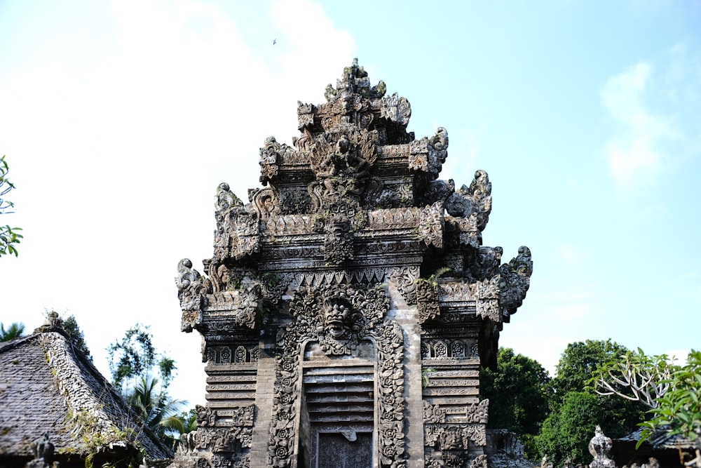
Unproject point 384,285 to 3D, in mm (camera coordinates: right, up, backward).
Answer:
(625, -941, -12672)

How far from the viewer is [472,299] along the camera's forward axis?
11867 millimetres

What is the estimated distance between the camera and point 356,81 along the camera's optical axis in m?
16.4

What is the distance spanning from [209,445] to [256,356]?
1.72 m

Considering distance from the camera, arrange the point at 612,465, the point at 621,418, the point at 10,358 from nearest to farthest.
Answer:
the point at 612,465 → the point at 10,358 → the point at 621,418

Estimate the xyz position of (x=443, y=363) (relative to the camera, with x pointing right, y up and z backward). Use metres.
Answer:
(1.60, -2.22, -11.85)

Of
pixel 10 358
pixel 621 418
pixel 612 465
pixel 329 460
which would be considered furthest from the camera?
pixel 621 418

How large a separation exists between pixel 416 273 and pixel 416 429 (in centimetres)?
278

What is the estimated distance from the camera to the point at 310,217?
524 inches

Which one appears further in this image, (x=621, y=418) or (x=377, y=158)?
(x=621, y=418)

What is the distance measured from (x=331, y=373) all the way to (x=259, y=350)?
1.43 meters

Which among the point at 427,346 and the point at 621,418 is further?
the point at 621,418

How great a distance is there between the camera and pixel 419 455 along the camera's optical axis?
11.2 m

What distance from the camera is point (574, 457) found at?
29.9m

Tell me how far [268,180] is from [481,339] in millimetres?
5507

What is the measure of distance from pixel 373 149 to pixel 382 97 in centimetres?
222

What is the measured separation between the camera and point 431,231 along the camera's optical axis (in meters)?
12.4

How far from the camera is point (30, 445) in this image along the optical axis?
12.3m

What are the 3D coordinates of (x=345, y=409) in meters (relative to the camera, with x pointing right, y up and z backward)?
(-0.08, -3.10, -12.20)

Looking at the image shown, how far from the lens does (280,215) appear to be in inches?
561

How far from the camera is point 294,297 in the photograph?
42.0 ft

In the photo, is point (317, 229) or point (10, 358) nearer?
point (317, 229)

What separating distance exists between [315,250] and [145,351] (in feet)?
93.5
